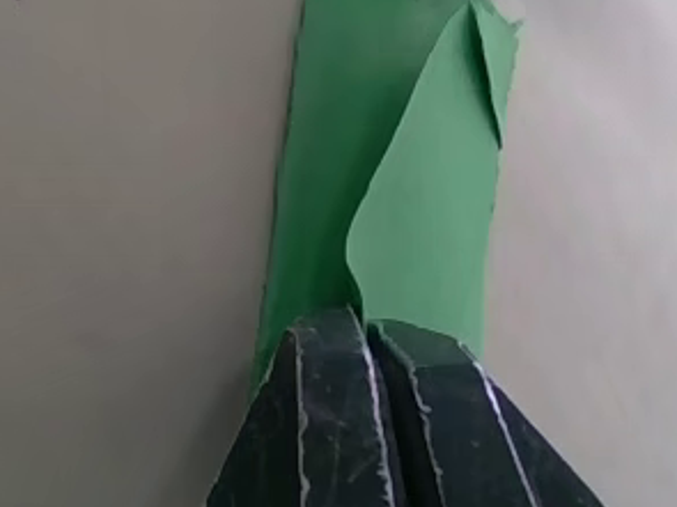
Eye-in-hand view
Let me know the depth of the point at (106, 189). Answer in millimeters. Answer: 97 mm
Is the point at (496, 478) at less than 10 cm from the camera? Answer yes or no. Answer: Yes
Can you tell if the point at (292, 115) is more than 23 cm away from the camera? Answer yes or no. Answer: No
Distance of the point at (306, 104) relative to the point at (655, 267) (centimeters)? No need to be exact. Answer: 11 cm
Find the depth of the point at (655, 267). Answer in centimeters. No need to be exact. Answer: 20 cm
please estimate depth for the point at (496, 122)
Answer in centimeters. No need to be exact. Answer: 16 cm
